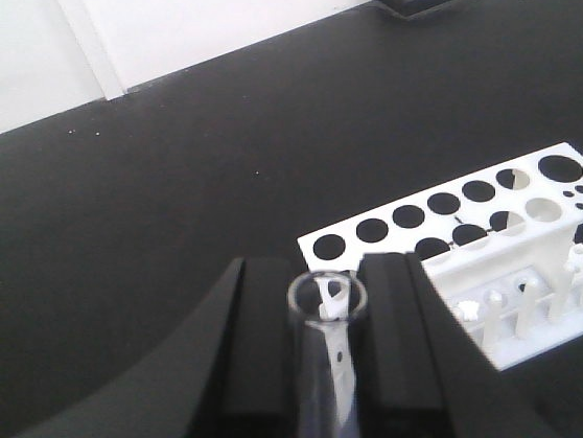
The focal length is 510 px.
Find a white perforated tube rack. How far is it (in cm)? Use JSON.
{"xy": [470, 239], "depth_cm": 35.3}
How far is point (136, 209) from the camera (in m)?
0.547
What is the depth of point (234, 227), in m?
0.509
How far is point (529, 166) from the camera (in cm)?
38.6
